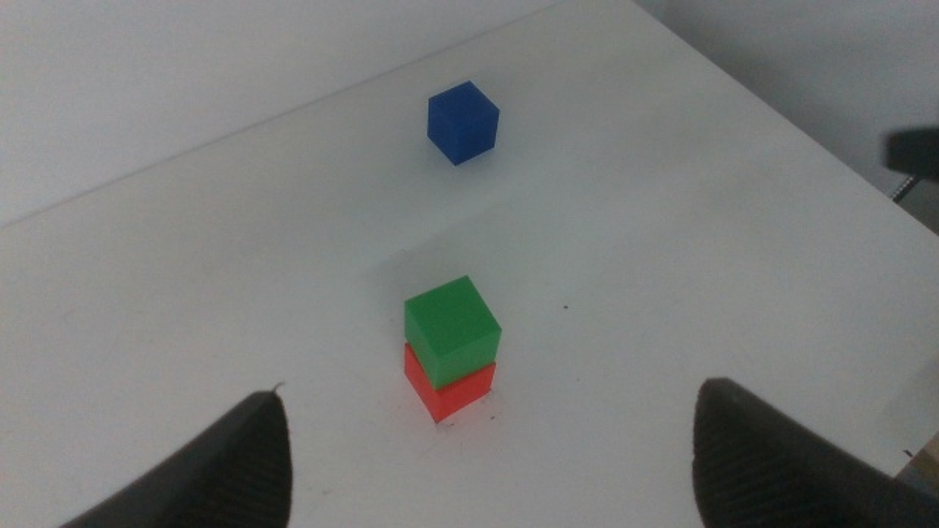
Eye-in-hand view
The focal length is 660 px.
* **the green cube side relative to gripper (left/right):** Left
* **the green cube forward separation from the gripper tips along the gripper's axis:** 290 millimeters
